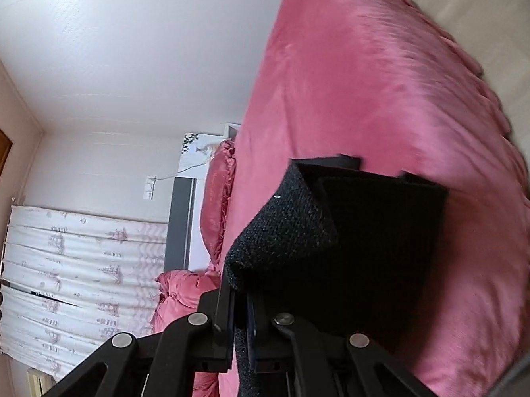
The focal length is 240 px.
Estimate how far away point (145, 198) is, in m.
2.215
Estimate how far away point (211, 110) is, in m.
2.120
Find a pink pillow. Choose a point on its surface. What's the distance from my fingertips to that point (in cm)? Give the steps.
Where the fingertips would meet: at (241, 268), depth ≈ 12.9 cm
Pink pillow: at (221, 172), depth ≈ 128.7 cm
Ahead = object depth - fingertip depth = 128.7 - 12.9 = 115.8 cm
Right of the fingertips ≈ -9.7 cm
Down from the fingertips ≈ -19.2 cm
Straight-line distance = √(ahead² + right² + down²) = √(115.8² + (-9.7)² + (-19.2)²) = 117.8 cm
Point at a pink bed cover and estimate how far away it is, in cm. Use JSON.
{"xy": [360, 75], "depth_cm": 27.8}
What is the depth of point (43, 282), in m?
1.618
